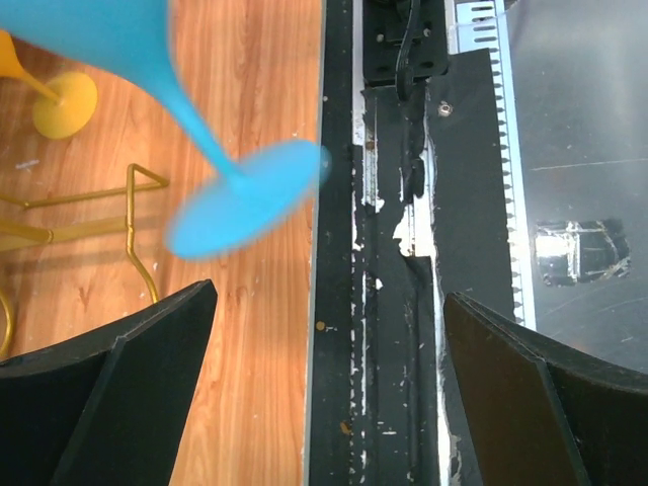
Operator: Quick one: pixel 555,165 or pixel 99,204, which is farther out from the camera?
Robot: pixel 99,204
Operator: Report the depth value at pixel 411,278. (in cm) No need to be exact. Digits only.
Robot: 29
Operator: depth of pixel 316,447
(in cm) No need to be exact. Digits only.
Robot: 29
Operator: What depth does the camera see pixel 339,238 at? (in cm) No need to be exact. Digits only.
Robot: 32
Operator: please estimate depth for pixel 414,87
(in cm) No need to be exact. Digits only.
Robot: 33
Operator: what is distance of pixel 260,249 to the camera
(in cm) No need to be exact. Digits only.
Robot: 32
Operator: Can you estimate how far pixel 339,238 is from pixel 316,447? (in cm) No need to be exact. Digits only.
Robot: 16
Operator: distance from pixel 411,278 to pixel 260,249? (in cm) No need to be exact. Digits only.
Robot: 12
